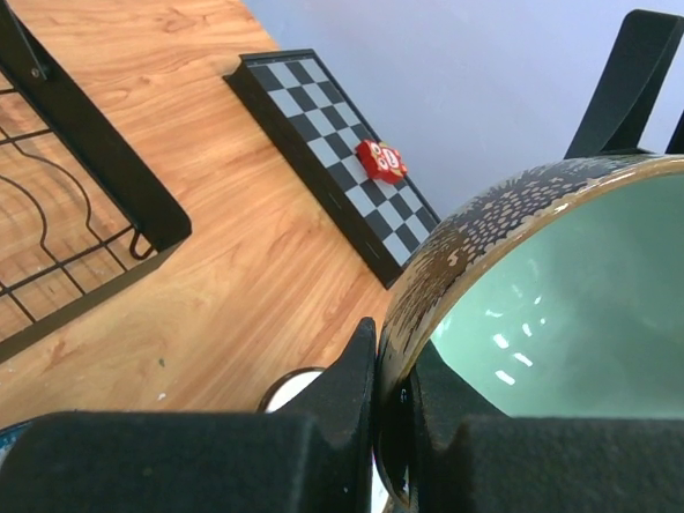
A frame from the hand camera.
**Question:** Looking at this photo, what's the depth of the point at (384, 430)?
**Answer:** 10.1 centimeters.

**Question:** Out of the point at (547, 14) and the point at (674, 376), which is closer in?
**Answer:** The point at (674, 376).

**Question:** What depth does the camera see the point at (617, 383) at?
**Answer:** 15.7 centimeters.

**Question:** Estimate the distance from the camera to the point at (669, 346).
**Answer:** 14.8 centimeters.

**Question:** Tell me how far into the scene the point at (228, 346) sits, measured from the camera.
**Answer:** 42.5 centimeters.

